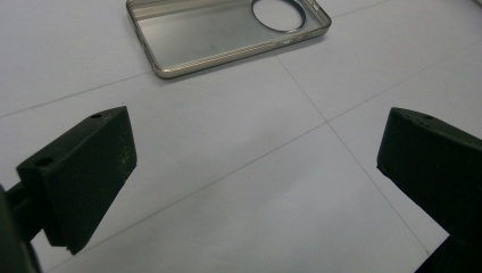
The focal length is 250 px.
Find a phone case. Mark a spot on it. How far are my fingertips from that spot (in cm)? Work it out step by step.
Where the fingertips would meet: at (252, 125), depth ≈ 10.8 cm
Phone case: at (198, 34), depth ≈ 20.3 cm
Ahead = object depth − fingertip depth = 20.3 − 10.8 = 9.5 cm
Right of the fingertips ≈ -4.0 cm
Down from the fingertips ≈ -7.9 cm
Total distance = √(ahead² + right² + down²) = √(9.5² + (-4.0)² + (-7.9)²) = 13.0 cm
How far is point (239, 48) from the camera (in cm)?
20.5
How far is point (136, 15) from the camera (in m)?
0.198
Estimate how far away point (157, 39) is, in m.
0.192
